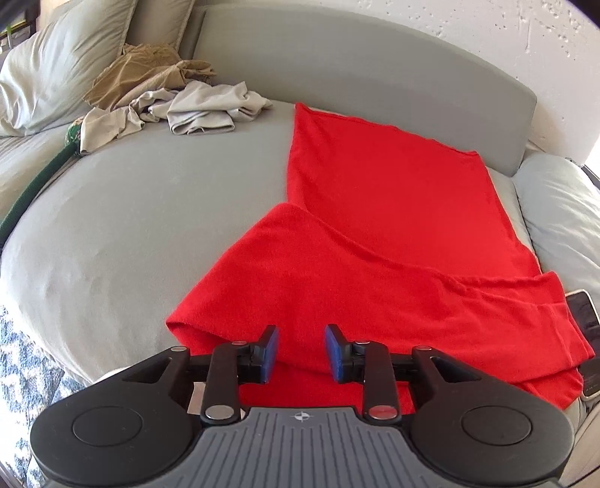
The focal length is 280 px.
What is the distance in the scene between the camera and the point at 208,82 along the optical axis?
1.733 ft

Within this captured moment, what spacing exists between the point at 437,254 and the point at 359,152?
21.7cm

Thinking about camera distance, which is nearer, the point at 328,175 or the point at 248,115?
the point at 328,175

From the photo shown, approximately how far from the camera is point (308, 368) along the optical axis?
17.3 centimetres

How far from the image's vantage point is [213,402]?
0.206 ft

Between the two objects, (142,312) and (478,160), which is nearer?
(142,312)

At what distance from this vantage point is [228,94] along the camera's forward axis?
418 mm

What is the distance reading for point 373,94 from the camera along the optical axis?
1.679 ft

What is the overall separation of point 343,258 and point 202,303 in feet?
0.395

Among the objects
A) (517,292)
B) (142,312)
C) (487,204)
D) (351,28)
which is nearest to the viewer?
(142,312)

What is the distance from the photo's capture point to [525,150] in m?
0.511

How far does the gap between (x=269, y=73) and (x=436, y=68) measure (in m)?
0.382

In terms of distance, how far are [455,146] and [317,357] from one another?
0.574 m

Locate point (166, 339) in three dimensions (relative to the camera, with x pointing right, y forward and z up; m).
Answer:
(-0.099, 0.181, -0.055)

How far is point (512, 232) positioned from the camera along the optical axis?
1.150 feet

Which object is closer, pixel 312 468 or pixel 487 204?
pixel 312 468

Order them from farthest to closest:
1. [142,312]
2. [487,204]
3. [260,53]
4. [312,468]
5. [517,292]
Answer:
[260,53]
[487,204]
[517,292]
[142,312]
[312,468]

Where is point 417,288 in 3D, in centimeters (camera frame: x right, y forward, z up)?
(10.2, 23.3, -2.2)

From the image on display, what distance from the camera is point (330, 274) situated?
22.0cm

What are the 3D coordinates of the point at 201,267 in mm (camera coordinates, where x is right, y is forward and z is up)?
(-86, 227, -3)

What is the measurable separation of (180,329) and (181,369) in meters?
0.105

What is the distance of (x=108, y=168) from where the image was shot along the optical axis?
0.314 metres

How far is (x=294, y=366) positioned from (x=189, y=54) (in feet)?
2.548
